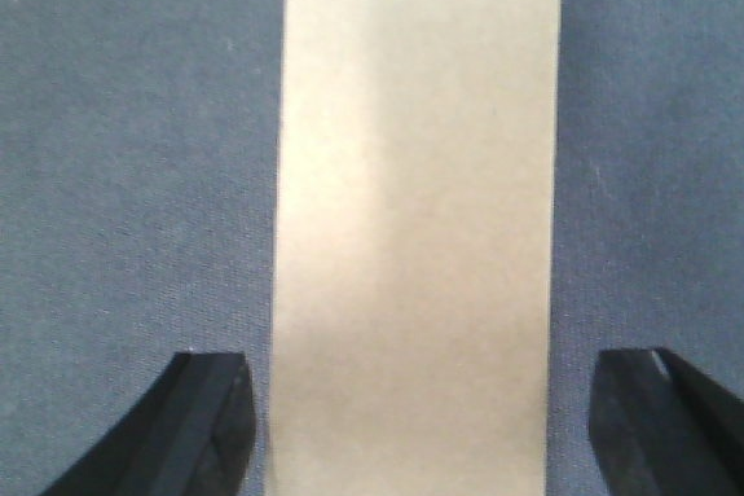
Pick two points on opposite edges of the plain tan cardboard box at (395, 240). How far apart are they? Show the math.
Actual size ≈ 5.4 cm
Endpoints: (277, 237), (549, 245)
Apparent size = √((549 - 277)² + (245 - 237)²) = 272 px
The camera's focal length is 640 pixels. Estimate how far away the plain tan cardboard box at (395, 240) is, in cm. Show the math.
Distance from the camera = focal length × actual size / apparent size = 640 × 5.4 / 272 = 12.7 cm
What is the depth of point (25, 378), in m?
0.283
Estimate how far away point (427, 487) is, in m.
0.124
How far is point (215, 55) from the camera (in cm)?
27.8
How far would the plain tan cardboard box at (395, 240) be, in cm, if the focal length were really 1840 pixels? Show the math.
Distance from the camera = focal length × actual size / apparent size = 1840 × 5.4 / 272 = 36.5 cm
